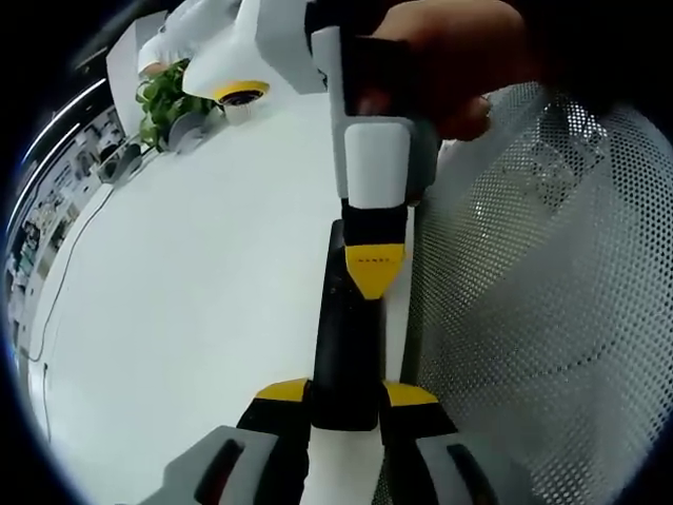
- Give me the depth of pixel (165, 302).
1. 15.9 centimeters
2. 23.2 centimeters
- 1. 15.9 centimeters
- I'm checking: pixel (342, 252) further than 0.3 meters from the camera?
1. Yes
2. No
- 2. No
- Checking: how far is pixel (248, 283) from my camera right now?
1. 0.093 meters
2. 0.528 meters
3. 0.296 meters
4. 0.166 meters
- 4. 0.166 meters
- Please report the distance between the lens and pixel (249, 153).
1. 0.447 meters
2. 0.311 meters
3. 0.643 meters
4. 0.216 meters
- 2. 0.311 meters
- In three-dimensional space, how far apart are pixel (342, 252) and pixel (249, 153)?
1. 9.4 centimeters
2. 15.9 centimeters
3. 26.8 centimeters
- 3. 26.8 centimeters
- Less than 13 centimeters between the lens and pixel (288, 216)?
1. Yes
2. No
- 2. No
